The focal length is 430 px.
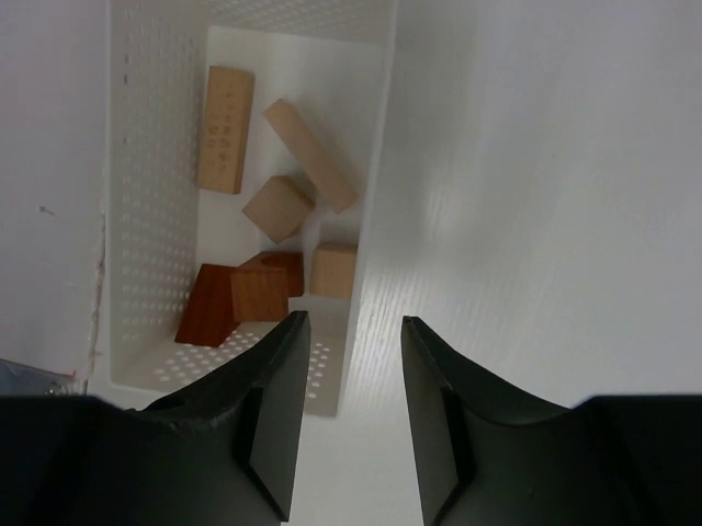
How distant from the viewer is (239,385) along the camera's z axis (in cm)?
8.7

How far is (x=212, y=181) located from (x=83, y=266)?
11.9 centimetres

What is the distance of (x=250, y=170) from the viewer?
283mm

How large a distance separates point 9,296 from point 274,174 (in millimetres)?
216

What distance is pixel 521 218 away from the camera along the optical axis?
0.921ft

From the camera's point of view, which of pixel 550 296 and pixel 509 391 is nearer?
pixel 509 391

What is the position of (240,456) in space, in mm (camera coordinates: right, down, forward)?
(-18, 29, 67)

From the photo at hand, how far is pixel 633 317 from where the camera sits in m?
0.290

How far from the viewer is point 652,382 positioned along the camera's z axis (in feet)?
0.982

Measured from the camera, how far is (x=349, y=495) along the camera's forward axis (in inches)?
13.13

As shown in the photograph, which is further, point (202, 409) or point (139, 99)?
point (139, 99)

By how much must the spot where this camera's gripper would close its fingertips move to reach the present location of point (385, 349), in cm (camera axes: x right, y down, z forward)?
(2.2, 3.5, 15.7)

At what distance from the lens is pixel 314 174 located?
25.6cm

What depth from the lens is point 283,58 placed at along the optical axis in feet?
0.877

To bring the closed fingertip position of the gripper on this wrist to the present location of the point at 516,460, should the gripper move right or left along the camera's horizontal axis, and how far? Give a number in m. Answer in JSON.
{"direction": "right", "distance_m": 0.020}

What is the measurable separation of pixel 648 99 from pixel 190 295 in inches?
12.62

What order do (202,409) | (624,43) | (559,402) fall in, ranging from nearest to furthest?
(202,409) < (624,43) < (559,402)

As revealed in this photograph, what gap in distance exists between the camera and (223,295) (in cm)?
28.4

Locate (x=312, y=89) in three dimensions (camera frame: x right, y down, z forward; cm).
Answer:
(-3.0, -11.3, 27.1)

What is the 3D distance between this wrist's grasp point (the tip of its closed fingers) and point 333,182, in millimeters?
131

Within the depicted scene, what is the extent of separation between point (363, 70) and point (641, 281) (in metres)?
0.228

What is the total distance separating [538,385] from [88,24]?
1.250 ft

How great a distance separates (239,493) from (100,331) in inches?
11.78

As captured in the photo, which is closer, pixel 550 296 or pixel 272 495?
pixel 272 495

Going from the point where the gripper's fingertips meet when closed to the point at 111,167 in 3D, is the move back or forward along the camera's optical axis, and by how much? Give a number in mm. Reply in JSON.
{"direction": "forward", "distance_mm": 43}

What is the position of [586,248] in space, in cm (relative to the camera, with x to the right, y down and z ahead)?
(15.0, -1.3, 28.2)

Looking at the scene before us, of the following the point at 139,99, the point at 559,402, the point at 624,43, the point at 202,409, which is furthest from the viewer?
the point at 559,402
